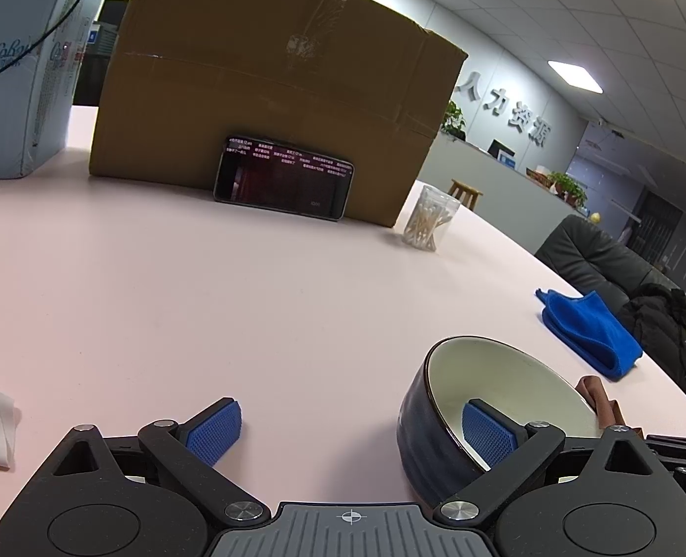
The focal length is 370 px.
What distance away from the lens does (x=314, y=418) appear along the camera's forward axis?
0.177 metres

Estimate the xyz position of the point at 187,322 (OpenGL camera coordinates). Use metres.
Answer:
(-0.094, -0.025, -0.207)

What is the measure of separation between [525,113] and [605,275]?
4099 mm

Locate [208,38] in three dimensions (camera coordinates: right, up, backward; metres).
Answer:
(-0.147, 0.267, -0.322)

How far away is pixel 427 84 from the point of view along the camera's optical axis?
440mm

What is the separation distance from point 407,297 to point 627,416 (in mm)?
287

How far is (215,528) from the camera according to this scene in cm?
5.7

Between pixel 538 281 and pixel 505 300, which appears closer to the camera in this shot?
pixel 505 300

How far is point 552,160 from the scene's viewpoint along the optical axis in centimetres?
513.5

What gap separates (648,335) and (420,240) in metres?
1.156

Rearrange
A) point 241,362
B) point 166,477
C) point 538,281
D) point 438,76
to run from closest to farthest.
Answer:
point 166,477 < point 241,362 < point 438,76 < point 538,281

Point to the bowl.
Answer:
(427, 432)

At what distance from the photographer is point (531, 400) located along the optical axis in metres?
0.171

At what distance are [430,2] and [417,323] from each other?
15.888 feet

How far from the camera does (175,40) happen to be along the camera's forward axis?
1.014 feet

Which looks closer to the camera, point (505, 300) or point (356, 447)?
point (356, 447)

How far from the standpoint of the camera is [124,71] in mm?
304

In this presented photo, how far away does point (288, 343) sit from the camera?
225 millimetres
